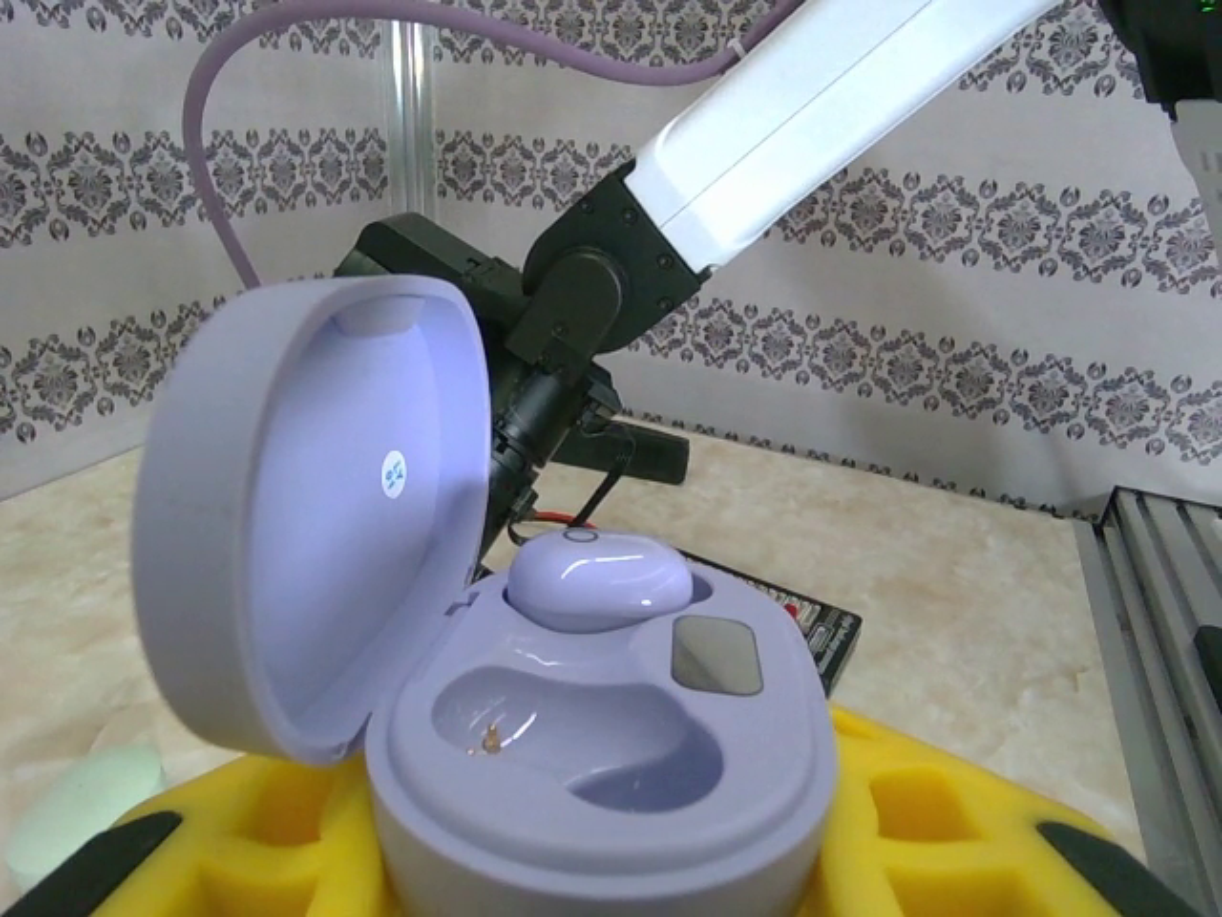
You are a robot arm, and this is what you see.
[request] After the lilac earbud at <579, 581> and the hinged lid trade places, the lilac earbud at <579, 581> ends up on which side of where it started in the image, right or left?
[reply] Left.
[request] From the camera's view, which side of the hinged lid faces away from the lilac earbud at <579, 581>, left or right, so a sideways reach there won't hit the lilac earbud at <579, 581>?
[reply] Left.
